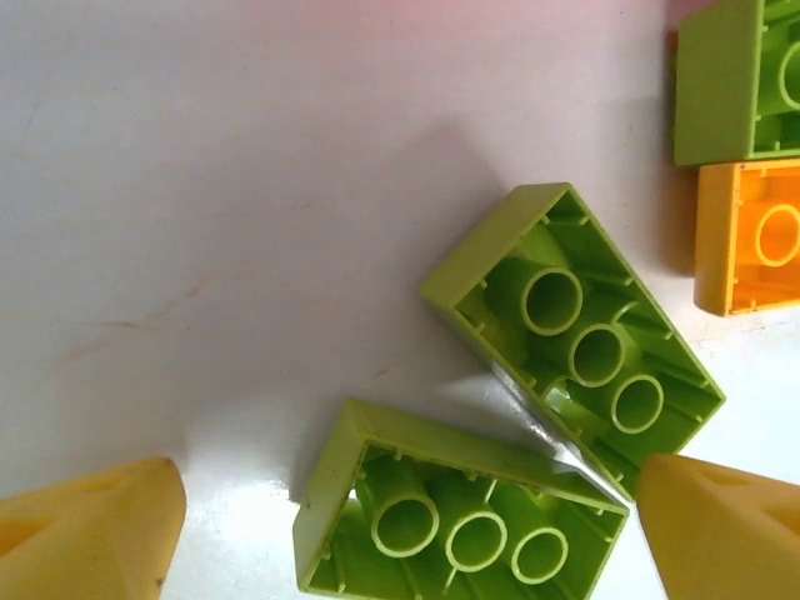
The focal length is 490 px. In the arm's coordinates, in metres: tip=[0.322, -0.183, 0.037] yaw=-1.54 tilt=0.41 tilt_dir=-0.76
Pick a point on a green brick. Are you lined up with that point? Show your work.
Green brick: at (738, 113)
Where the gripper would land: (408, 481)
Gap right in the picture ≈ 0.068 m
Gap up in the picture ≈ 0.070 m
Picture right, in the arm's axes = (cos(yaw), sin(yaw)) = (cos(-1.54), sin(-1.54)) = (0.031, -1.000)
Picture up, in the arm's axes = (-sin(yaw), cos(yaw)) = (1.000, 0.031)
Move = gap right × picture right + gap up × picture up = 0.068 × (0.031, -1.000) + 0.070 × (1.000, 0.031) = (0.072, -0.066) m
New position = tip + move = (0.322, -0.183) + (0.072, -0.066) = (0.394, -0.249) m
Distance to move = √(0.072² + (-0.066)²) = 0.098 m
Lined up (within 0.02 m)? 0.098 ≥ 0.02, so no
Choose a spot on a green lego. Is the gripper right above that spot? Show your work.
Green lego: at (420, 509)
Where the gripper would land: (408, 481)
Gap right in the picture ≈ 0.003 m
Gap up in the picture ≈ -0.007 m
Picture right, in the arm's axes = (cos(yaw), sin(yaw)) = (cos(-1.54), sin(-1.54)) = (0.031, -1.000)
Picture up, in the arm's axes = (-sin(yaw), cos(yaw)) = (1.000, 0.031)
Move = gap right × picture right + gap up × picture up = 0.003 × (0.031, -1.000) + (-0.007) × (1.000, 0.031) = (-0.007, -0.003) m
New position = tip + move = (0.322, -0.183) + (-0.007, -0.003) = (0.315, -0.186) m
Distance to move = √((-0.007)² + (-0.003)²) = 0.008 m
Lined up (within 0.02 m)? 0.008 < 0.02, so yes
